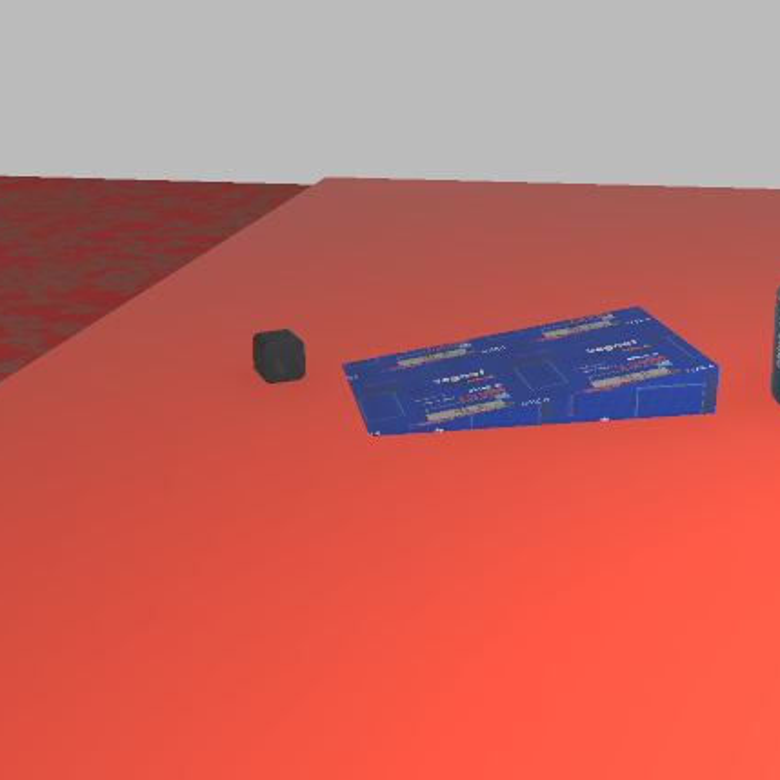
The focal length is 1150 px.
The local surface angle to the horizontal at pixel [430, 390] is 8°.
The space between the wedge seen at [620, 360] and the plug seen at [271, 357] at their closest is 3 cm.
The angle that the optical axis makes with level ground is 20°.
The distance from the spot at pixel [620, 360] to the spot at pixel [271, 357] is 21 cm.
